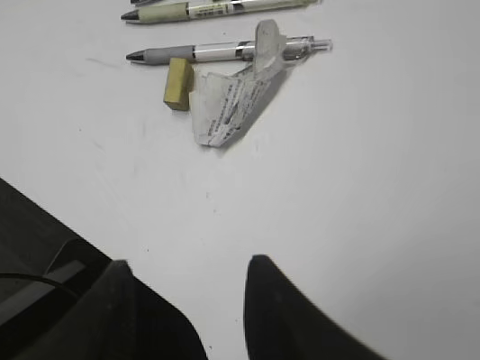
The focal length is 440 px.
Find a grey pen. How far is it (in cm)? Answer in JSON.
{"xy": [210, 51], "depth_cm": 31.2}
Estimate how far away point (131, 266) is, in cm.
31.8
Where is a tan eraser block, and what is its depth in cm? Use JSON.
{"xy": [178, 83], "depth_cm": 29.8}
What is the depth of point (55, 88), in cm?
34.9
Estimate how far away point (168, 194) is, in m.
0.32
